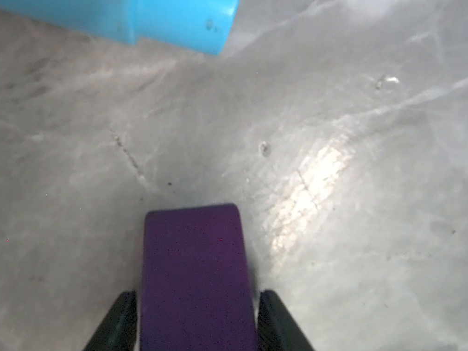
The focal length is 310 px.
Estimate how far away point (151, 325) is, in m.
0.083
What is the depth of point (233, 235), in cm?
9.3
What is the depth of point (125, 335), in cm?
8.1
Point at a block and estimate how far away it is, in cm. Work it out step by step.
Position in the image: (198, 342)
Endpoints: (140, 302), (251, 292)
Size in the image = √((251 - 140)² + (302 - 292)²) = 111 px
Physical size ≈ 3.0 cm
Depth = focal length · physical size / size in the image = 310 · 3.0 / 111 = 8.4 cm
